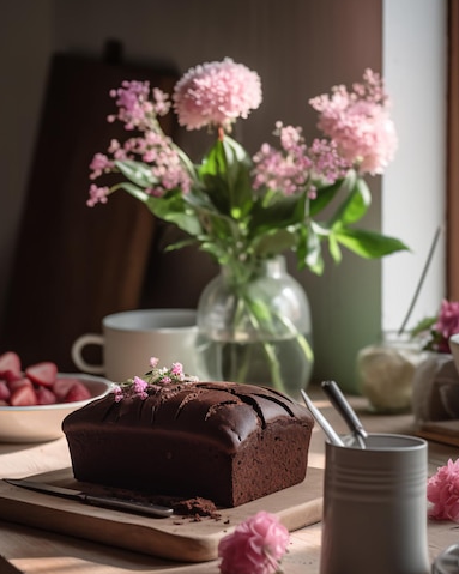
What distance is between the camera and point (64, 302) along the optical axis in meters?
2.31

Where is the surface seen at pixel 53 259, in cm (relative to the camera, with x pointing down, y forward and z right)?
(-6, 234, -38)

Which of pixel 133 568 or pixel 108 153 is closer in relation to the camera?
pixel 133 568

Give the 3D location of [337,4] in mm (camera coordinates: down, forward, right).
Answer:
(-499, 1921, 190)

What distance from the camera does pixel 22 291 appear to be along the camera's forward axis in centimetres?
239

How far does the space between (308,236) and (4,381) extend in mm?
510

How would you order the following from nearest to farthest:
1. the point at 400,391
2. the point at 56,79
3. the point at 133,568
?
the point at 133,568 < the point at 400,391 < the point at 56,79

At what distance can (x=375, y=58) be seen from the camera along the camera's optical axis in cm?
184

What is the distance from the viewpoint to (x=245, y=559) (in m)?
0.88

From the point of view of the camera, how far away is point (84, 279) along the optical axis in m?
2.30

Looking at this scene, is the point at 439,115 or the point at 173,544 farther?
the point at 439,115

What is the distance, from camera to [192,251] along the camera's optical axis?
235cm

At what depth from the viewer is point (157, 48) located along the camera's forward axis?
239cm

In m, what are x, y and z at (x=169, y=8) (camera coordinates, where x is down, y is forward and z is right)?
(-0.61, 2.38, -0.13)

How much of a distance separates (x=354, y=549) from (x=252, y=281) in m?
0.90

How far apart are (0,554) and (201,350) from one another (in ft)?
2.56

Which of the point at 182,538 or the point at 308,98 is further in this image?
the point at 308,98

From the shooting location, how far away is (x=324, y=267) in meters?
2.00

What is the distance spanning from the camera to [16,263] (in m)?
2.43

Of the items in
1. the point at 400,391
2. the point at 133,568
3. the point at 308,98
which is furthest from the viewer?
the point at 308,98

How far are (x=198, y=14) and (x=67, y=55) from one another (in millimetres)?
386

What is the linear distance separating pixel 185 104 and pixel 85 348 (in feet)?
2.71

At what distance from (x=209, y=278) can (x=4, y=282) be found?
1.97ft
